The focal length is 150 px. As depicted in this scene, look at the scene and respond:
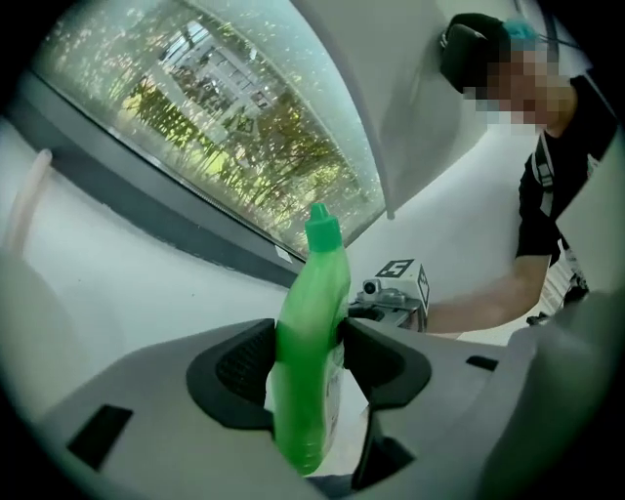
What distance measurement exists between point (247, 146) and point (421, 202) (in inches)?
18.12

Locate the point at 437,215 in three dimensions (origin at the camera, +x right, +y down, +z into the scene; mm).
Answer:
(349, -91, 329)

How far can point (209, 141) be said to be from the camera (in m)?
0.187

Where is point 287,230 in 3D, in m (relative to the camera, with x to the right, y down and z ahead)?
(-0.057, -0.043, 0.356)

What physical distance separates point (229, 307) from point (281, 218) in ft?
0.721

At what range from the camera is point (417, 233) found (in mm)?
354

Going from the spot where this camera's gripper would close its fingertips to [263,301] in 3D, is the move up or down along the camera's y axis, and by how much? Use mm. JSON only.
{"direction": "down", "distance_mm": 35}

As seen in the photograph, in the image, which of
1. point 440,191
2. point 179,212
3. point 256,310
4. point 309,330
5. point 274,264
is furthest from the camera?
point 440,191

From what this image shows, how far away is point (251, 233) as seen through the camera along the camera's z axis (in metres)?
0.271

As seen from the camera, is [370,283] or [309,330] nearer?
[309,330]

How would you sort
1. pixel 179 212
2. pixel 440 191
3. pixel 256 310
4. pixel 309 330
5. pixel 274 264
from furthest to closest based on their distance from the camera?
pixel 440 191
pixel 274 264
pixel 256 310
pixel 179 212
pixel 309 330

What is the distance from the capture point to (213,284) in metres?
0.176

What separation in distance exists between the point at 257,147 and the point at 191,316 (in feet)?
0.911

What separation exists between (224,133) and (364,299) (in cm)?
36.1

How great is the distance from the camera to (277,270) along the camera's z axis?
27.4 cm

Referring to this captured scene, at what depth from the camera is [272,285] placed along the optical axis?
0.924 feet

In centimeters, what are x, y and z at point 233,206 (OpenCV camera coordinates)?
(-14.9, -8.1, 26.2)

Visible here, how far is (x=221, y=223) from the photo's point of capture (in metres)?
0.209

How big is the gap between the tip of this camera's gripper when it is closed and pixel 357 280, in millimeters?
322

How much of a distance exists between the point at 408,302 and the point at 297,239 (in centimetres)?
28.7

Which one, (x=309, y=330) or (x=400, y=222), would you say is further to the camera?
(x=400, y=222)

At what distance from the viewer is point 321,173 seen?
31.0cm

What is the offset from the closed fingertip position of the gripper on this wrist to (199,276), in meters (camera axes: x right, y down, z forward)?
(-0.153, -0.016, 0.055)

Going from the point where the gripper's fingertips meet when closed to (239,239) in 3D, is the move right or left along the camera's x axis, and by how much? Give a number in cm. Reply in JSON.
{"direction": "left", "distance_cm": 12.1}

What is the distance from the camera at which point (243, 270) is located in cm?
23.5

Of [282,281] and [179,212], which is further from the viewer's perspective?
[282,281]

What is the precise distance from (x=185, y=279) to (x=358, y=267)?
399mm
